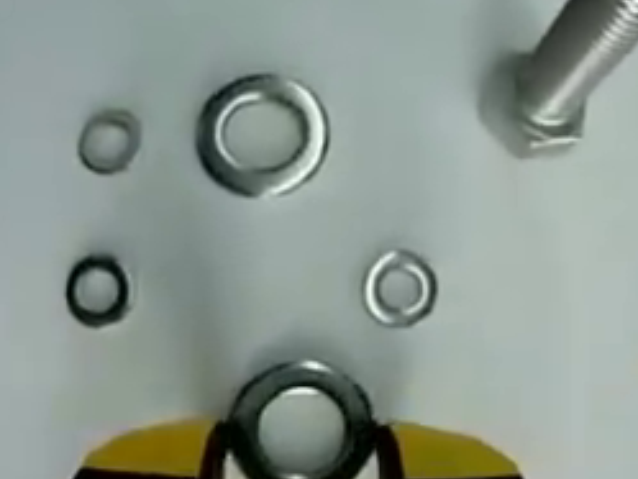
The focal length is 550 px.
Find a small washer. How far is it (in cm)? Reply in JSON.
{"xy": [395, 262], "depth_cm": 13.2}
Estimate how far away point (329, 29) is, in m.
0.16
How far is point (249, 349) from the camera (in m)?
0.13
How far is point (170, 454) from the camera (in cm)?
8.6
